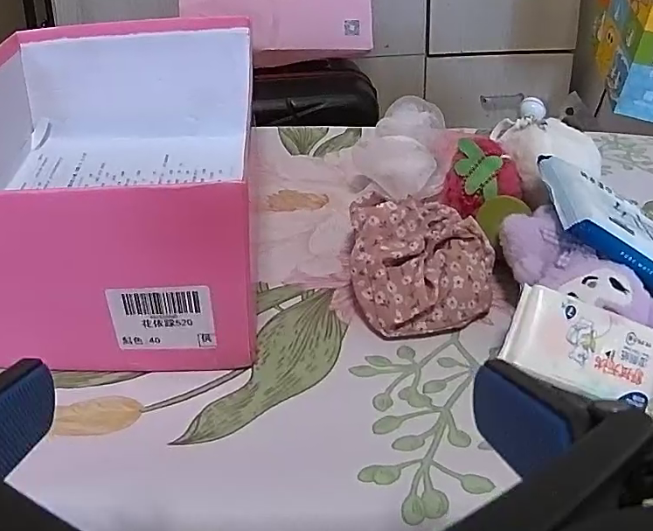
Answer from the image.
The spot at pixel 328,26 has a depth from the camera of 100 centimetres.
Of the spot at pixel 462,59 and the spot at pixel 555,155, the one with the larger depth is the spot at pixel 462,59.
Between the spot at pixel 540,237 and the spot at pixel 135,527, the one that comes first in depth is the spot at pixel 135,527.
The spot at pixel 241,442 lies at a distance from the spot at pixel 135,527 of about 7 centimetres.
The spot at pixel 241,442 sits 29 centimetres from the camera.
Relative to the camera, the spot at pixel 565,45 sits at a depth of 126 centimetres.
